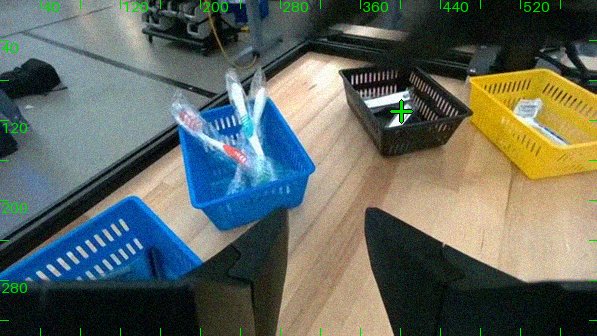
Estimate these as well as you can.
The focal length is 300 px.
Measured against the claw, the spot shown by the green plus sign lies right.
